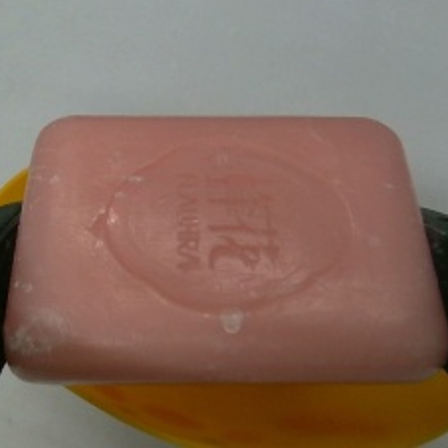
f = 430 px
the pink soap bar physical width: 0.050 m
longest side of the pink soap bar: 0.074 m
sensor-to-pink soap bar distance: 0.074 m
